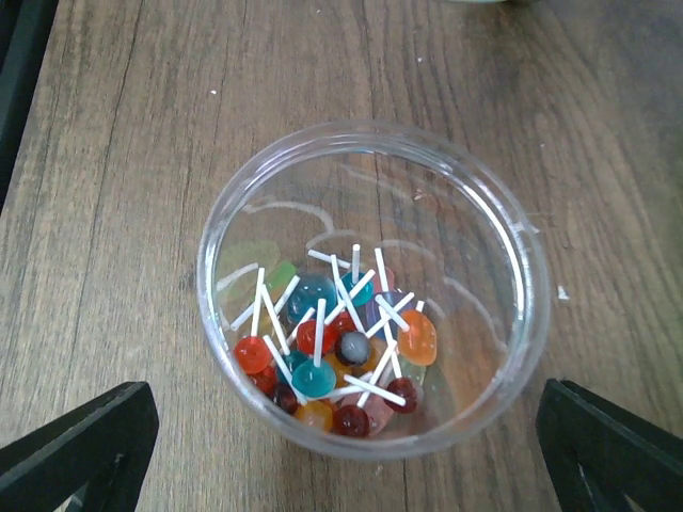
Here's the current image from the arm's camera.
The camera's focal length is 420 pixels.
How far is the spot at (465, 243) from where the picture was taken?
Roughly 0.216 metres.

Depth estimate for the candies @ (332, 341), please.
Roughly 0.160 metres.

Could you check which is nearer to the camera, the spot at (602, 28) or the spot at (515, 189)?
The spot at (515, 189).

Quick check: how far is the candies @ (332, 341) from the spot at (342, 250)?
Roughly 0.058 metres.

Of the spot at (176, 19) and the spot at (401, 380), which has the smaller depth?
The spot at (401, 380).

Compute the depth of the spot at (668, 201) in camera coordinates.
Roughly 0.246 metres.

What's the distance between the spot at (465, 243) and the spot at (176, 19)?
Roughly 0.215 metres.

